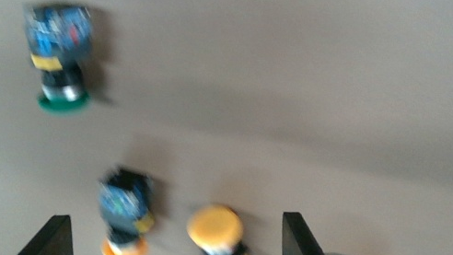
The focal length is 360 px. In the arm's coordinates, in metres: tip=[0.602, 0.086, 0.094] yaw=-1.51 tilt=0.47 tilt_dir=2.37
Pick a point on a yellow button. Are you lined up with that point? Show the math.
Yellow button: at (215, 229)
Spot straight below the gripper: (237, 121)
Gap right in the picture ≈ -0.008 m
Gap up in the picture ≈ -0.083 m
Picture right, in the arm's axes = (cos(yaw), sin(yaw)) = (cos(-1.51), sin(-1.51)) = (0.061, -0.998)
Picture up, in the arm's axes = (-sin(yaw), cos(yaw)) = (0.998, 0.061)
Move = gap right · picture right + gap up · picture up = -0.008 · (0.061, -0.998) + (-0.083) · (0.998, 0.061) = (-0.083, 0.003) m
New position = tip + move = (0.602, 0.086) + (-0.083, 0.003) = (0.519, 0.089) m
Distance to move = √((-0.083)² + 0.003²) = 0.083 m
Lined up (within 0.02 m)? 0.083 ≥ 0.02, so no
